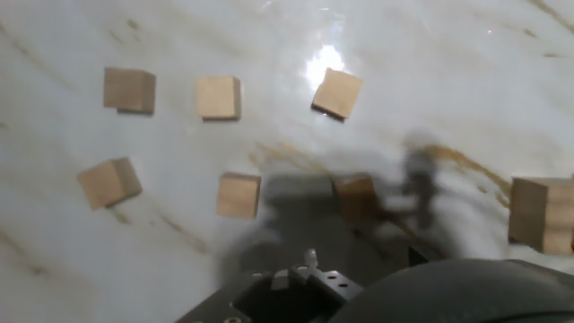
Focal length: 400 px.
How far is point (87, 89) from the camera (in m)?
0.337
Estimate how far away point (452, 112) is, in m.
0.335
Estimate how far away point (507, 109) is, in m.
0.333
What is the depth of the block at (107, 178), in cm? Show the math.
Physical size ≈ 3.2 cm
Opposite edges: (101, 163), (117, 202)
Apparent size = √((117 − 101)² + (202 − 163)²) = 42 px
Distance from the camera = focal length × physical size ÷ apparent size = 400 × 3.2 ÷ 42 = 30.5 cm
